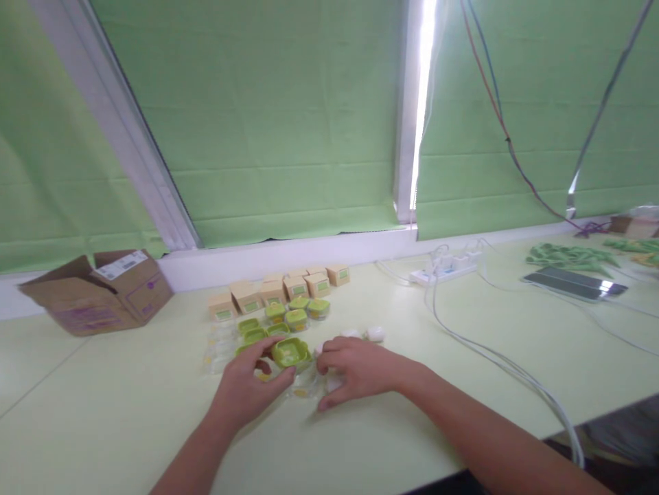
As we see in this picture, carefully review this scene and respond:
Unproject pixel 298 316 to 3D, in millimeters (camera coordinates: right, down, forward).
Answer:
(-65, 193, 472)

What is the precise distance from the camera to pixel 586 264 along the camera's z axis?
0.65 metres

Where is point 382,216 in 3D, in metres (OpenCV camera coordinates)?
(0.203, -0.157, 0.850)

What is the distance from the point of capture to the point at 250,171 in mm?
731

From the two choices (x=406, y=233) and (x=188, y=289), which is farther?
(x=406, y=233)

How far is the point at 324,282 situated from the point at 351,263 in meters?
0.20

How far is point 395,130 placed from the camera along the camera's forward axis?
74.4cm

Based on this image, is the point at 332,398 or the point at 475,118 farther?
the point at 475,118

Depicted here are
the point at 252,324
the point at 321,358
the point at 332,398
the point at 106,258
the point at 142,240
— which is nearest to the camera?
the point at 332,398

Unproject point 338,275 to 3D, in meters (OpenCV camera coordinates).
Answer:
(0.029, 0.108, 0.648)

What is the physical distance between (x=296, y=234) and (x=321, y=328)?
0.43 metres

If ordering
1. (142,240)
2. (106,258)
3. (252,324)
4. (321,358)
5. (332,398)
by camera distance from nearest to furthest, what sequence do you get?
1. (332,398)
2. (321,358)
3. (252,324)
4. (106,258)
5. (142,240)

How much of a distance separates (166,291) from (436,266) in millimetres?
802

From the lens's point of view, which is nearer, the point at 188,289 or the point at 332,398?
the point at 332,398

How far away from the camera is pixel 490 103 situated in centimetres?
66.2

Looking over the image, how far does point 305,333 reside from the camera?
465 mm

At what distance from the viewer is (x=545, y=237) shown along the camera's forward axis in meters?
0.89

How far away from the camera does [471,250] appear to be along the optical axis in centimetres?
65.1

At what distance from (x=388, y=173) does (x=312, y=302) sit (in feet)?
2.15

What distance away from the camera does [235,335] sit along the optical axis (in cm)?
47.3

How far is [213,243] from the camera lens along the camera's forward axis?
2.481 feet

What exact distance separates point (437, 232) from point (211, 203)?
0.80 metres

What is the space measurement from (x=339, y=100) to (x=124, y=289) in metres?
0.86
